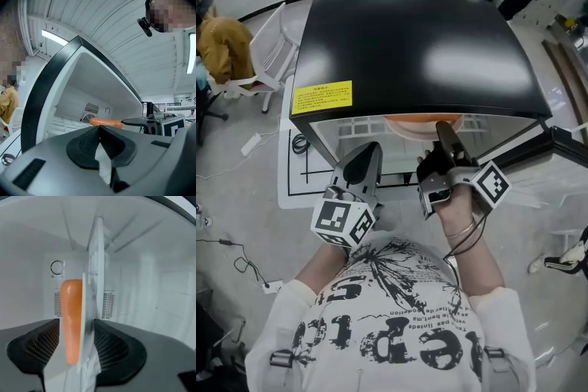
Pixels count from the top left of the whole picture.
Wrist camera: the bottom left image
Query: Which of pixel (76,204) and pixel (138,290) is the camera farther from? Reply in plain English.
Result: Pixel (138,290) is more distant.
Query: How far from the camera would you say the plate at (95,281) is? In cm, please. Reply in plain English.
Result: It's 12cm away.
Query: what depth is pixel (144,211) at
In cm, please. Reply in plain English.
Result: Estimated at 8cm.
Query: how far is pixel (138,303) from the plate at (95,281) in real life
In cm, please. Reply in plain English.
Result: I get 27cm.
